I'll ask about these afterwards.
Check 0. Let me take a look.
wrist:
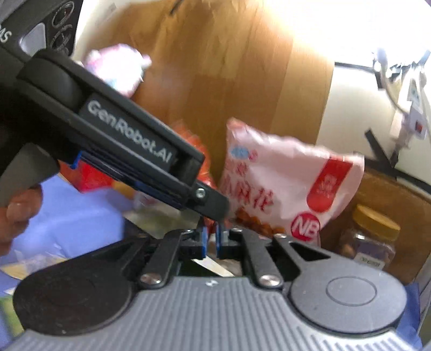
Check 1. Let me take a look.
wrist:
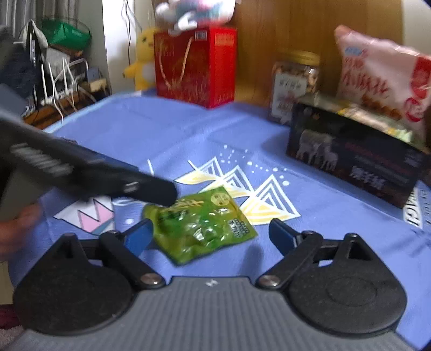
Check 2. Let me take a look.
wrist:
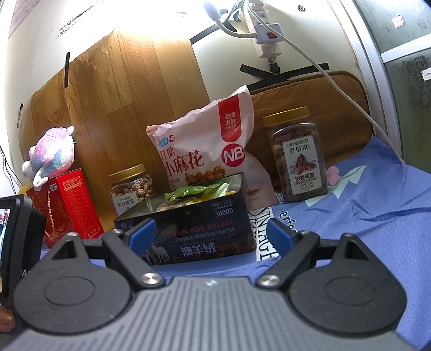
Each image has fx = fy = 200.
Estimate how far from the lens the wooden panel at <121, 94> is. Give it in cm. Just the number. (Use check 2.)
44.9
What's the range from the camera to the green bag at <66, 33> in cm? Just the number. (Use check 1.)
53.0
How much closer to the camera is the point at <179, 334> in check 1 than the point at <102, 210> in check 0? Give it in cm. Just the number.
30.6
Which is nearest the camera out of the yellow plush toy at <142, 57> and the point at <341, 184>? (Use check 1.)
point at <341, 184>
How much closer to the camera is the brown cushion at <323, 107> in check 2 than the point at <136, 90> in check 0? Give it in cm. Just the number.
7.1
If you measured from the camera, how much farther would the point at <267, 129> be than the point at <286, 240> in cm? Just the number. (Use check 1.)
25.1
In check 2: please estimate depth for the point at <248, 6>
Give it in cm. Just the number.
29.8
